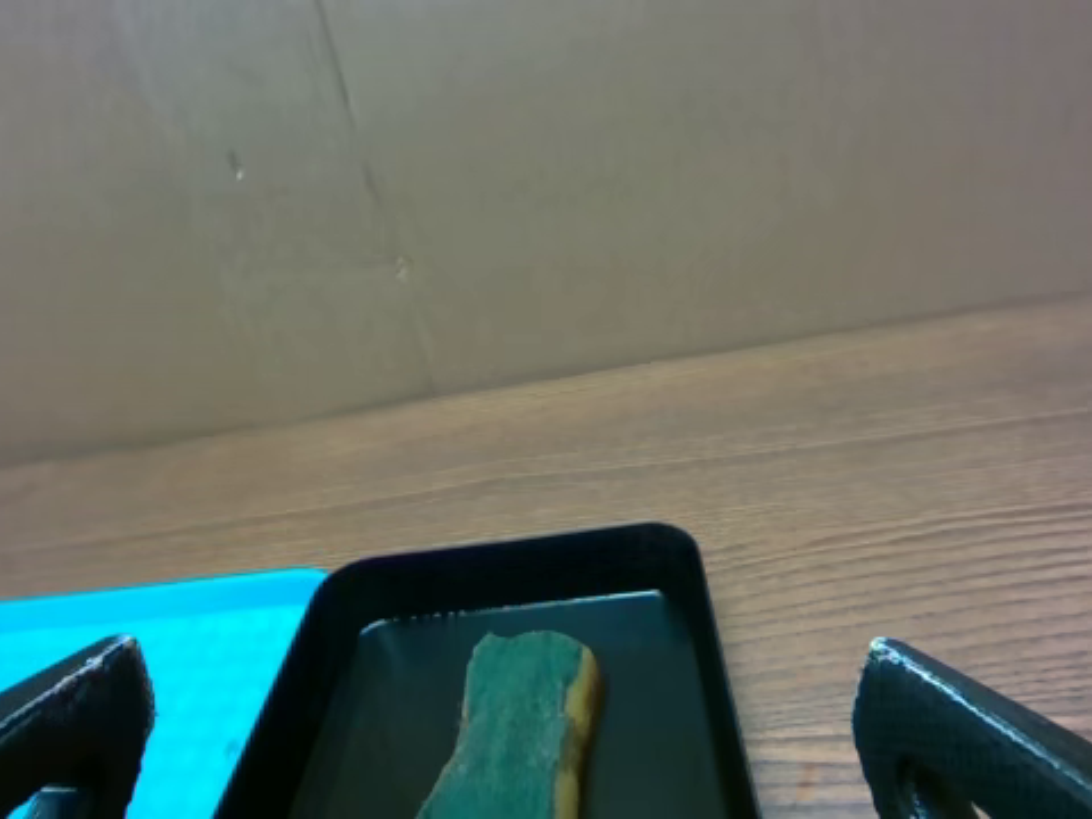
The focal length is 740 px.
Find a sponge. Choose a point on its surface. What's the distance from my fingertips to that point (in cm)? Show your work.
Where the fingertips would meet: pixel (497, 677), depth ≈ 9.5 cm
Sponge: pixel (533, 674), depth ≈ 29.8 cm
Ahead = object depth - fingertip depth = 29.8 - 9.5 = 20.3 cm
Right of the fingertips ≈ 1.4 cm
Down from the fingertips ≈ 7.4 cm
Distance = √(ahead² + right² + down²) = √(20.3² + 1.4² + 7.4²) = 21.7 cm
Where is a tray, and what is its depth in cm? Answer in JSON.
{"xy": [351, 742], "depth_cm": 32.3}
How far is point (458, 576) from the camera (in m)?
0.37
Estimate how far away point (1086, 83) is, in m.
0.50
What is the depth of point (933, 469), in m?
0.41
